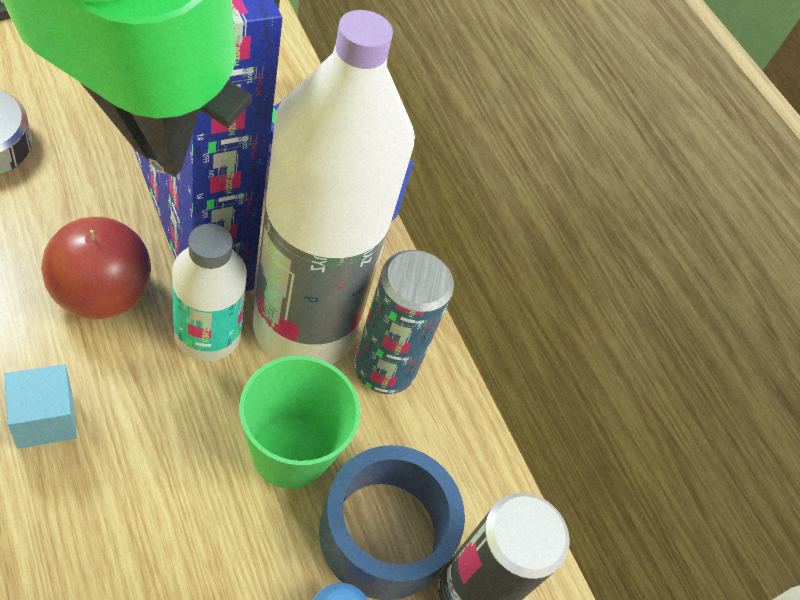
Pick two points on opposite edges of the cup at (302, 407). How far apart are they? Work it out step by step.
Real size ≈ 8.8 cm
Endpoints: (253, 462), (337, 369)
Apparent size = √((337 − 253)² + (462 − 369)²) = 125 px
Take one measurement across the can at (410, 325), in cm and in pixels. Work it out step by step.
Real size ≈ 5.1 cm
Endpoints: (369, 311), (434, 333)
Apparent size = √((434 − 369)² + (333 − 311)²) = 69 px
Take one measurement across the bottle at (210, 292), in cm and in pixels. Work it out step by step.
Real size ≈ 5.1 cm
Endpoints: (173, 292), (244, 292)
Apparent size = 244 − 173 = 71 px
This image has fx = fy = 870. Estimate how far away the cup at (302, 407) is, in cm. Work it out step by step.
Depth = focal length × real size / apparent size = 870 × 8.8 / 125 = 61.2 cm
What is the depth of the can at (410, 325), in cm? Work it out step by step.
Depth = focal length × real size / apparent size = 870 × 5.1 / 69 = 64.3 cm
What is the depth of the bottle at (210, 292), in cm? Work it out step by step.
Depth = focal length × real size / apparent size = 870 × 5.1 / 71 = 62.5 cm
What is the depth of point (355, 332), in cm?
70.7
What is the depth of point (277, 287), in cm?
63.2
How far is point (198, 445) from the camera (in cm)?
65.7
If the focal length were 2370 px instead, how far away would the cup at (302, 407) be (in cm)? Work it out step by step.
Depth = focal length × real size / apparent size = 2370 × 8.8 / 125 = 166.8 cm
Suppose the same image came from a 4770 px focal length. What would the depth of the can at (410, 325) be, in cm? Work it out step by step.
Depth = focal length × real size / apparent size = 4770 × 5.1 / 69 = 352.6 cm
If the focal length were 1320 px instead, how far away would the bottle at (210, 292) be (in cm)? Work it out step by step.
Depth = focal length × real size / apparent size = 1320 × 5.1 / 71 = 94.8 cm
